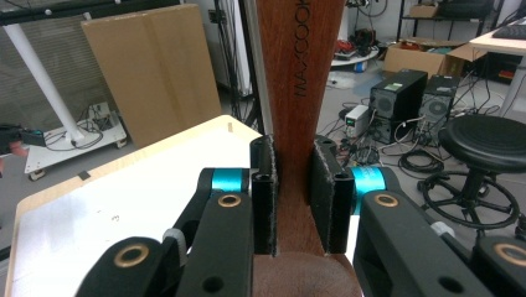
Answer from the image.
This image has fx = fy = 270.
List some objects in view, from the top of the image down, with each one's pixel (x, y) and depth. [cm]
1. black metal shelf: [480, 21], 227.5 cm
2. large cardboard box: [397, 58], 242.1 cm
3. large cardboard box: [155, 64], 188.8 cm
4. black computer tower: [439, 93], 147.7 cm
5. black computer tower: [398, 97], 155.7 cm
6. white power supply box: [101, 110], 228.3 cm
7. white power supply box: [356, 120], 176.1 cm
8. black round stool: [490, 146], 89.7 cm

